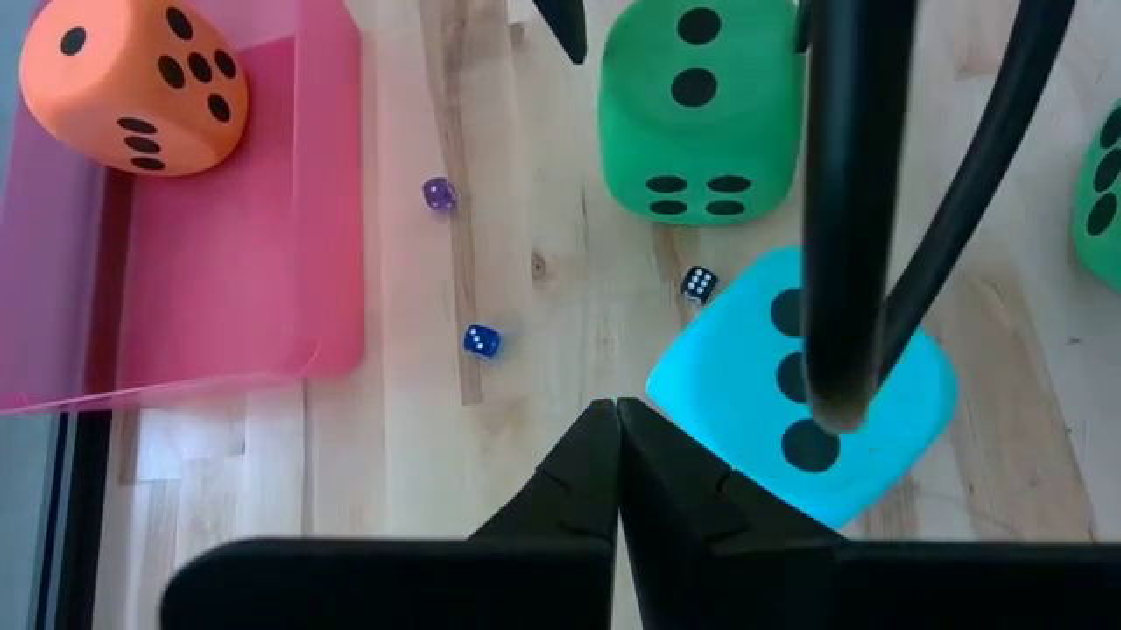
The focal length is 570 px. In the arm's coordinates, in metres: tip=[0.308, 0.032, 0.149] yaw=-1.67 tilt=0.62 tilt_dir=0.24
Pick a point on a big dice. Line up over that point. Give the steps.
Big dice: at (133, 86)
Going straight down, the gripper lands at: (671, 440)
Gap right in the image ≈ -0.268 m
Gap up in the image ≈ 0.184 m
Image right, in the arm's axes = (cos(yaw), sin(yaw)) = (cos(-1.67), sin(-1.67)) = (-0.099, -0.995)
Image up, in the arm's axes = (-sin(yaw), cos(yaw)) = (0.995, -0.099)
Move = gap right × image right + gap up × image up = -0.268 × (-0.099, -0.995) + 0.184 × (0.995, -0.099) = (0.210, 0.248) m
Goal = tip + move = (0.308, 0.032) + (0.210, 0.248) = (0.518, 0.280) m
Length of the move = √(0.210² + 0.248²) = 0.325 m
Lined up before the move (within 0.02 m)? 0.325 ≥ 0.02, so no
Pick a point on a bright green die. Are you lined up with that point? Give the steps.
Bright green die: at (703, 63)
Going straight down, the gripper lands at: (671, 440)
Gap right in the image ≈ 0.023 m
Gap up in the image ≈ 0.138 m
Image right, in the arm's axes = (cos(yaw), sin(yaw)) = (cos(-1.67), sin(-1.67)) = (-0.099, -0.995)
Image up, in the arm's axes = (-sin(yaw), cos(yaw)) = (0.995, -0.099)
Move = gap right × image right + gap up × image up = 0.023 × (-0.099, -0.995) + 0.138 × (0.995, -0.099) = (0.135, -0.037) m
Goal = tip + move = (0.308, 0.032) + (0.135, -0.037) = (0.443, -0.005) m
Length of the move = √(0.135² + (-0.037)²) = 0.140 m
Lined up (within 0.02 m)? 0.140 ≥ 0.02, so no
